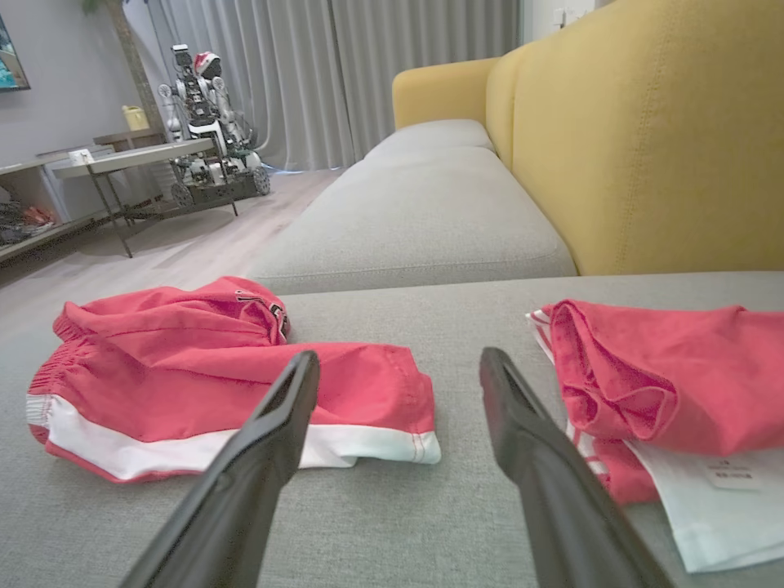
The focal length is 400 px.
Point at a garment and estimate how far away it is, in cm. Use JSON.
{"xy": [150, 385], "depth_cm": 28.5}
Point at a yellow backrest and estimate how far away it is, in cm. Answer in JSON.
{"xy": [706, 107], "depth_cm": 43.2}
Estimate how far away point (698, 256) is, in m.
0.52
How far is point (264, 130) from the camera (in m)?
3.73
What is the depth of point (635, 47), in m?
0.46
